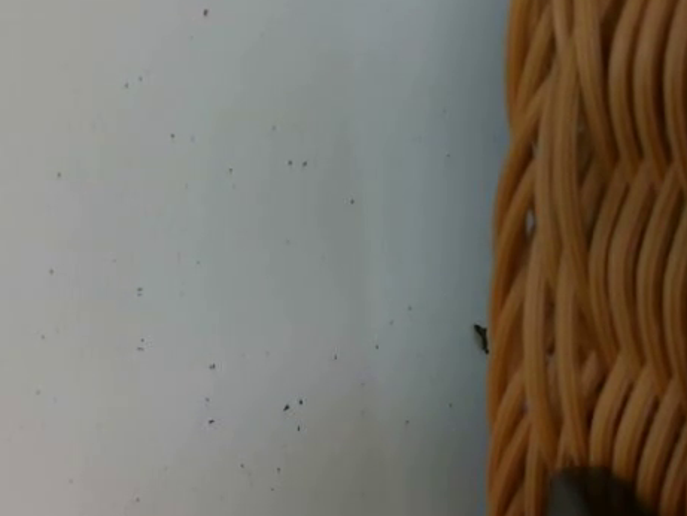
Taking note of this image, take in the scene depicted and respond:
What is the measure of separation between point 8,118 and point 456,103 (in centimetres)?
11.3

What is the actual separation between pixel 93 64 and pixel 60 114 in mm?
12

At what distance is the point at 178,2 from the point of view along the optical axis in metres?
0.185

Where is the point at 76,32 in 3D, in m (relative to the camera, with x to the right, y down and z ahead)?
(-0.051, -0.043, 0.173)

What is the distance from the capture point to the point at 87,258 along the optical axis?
0.177m

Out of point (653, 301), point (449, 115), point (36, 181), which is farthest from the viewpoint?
point (449, 115)

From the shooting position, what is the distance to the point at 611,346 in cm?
11.8

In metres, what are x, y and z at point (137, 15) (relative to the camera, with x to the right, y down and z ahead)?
(-0.040, -0.048, 0.180)

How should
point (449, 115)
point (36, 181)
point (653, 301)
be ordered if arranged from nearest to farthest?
point (653, 301) < point (36, 181) < point (449, 115)

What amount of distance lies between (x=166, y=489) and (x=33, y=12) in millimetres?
99

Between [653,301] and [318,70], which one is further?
[318,70]

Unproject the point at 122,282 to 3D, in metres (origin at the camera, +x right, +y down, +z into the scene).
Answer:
(-0.044, 0.005, 0.182)

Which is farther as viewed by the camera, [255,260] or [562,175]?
[255,260]

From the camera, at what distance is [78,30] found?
0.568 ft

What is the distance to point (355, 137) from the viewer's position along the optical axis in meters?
0.213

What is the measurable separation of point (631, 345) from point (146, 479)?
0.112 metres

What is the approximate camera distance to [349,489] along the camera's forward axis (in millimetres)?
221

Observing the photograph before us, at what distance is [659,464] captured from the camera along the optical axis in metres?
0.109

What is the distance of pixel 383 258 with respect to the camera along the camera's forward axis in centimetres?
22.1

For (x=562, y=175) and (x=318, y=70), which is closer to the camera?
(x=562, y=175)

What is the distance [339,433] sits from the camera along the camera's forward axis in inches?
8.58

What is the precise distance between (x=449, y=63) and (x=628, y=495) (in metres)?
0.145

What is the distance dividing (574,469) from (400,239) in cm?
11.4
